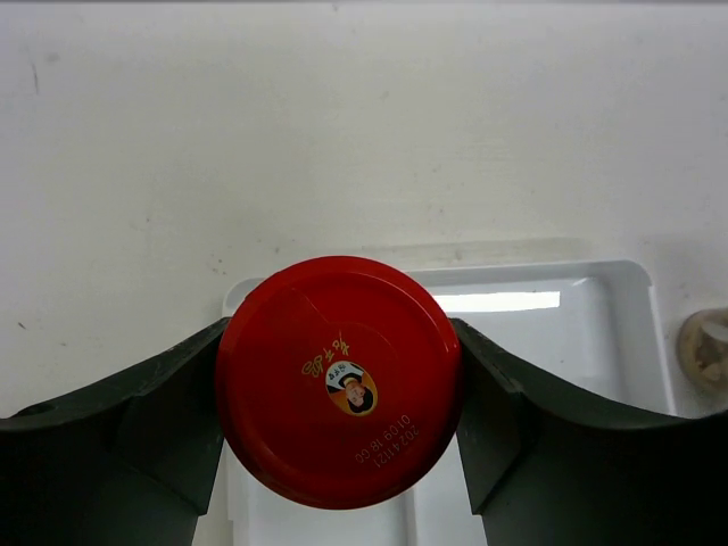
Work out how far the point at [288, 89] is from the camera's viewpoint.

It's about 33.3cm away.

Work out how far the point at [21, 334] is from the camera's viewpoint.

It's about 29.0cm away.

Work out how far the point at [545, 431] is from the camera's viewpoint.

It's about 7.0cm away.

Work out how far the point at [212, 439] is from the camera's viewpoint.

It's about 11.9cm away.

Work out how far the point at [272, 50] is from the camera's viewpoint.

It's about 33.8cm away.

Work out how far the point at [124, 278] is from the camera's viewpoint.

It's about 30.1cm away.

